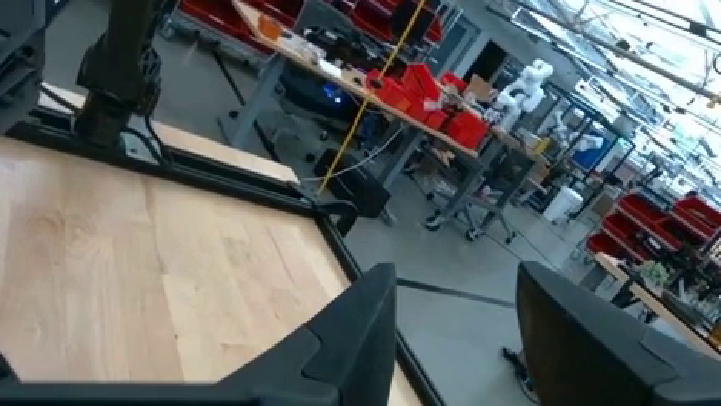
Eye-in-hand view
Tell me the distance from the camera to the surface at 468,63.
Answer: Roughly 5.37 m
Camera-wise, the surface at 318,156 or the surface at 586,33, which is closer?
Answer: The surface at 318,156
Relative to the camera, is the surface at 692,351 farther off than the surface at 589,26? Reply YES or NO.
Answer: NO
What's the z-distance of the surface at 647,145 from the camera?
Answer: Roughly 4.86 m
the depth at the surface at 362,14?
Answer: Roughly 4.84 m
